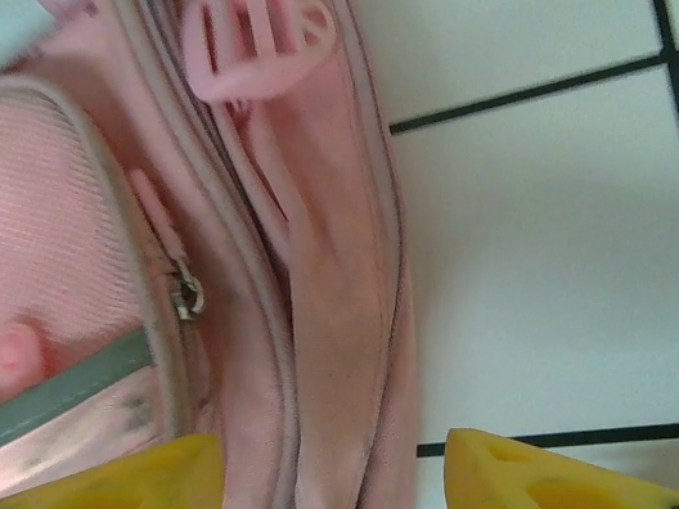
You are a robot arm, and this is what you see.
Relative to the camera, the spot at (593, 360) sits at a depth of 144 mm.
The spot at (261, 377) appears at a camera distance of 129 mm.
Measured point to point, the spot at (142, 303) and the spot at (278, 359) are 36 mm apart.
distance from the spot at (551, 13) to the spot at (273, 300) is roughly 115 mm
Seen from the camera, the spot at (278, 359) lies at a depth of 129 mm.
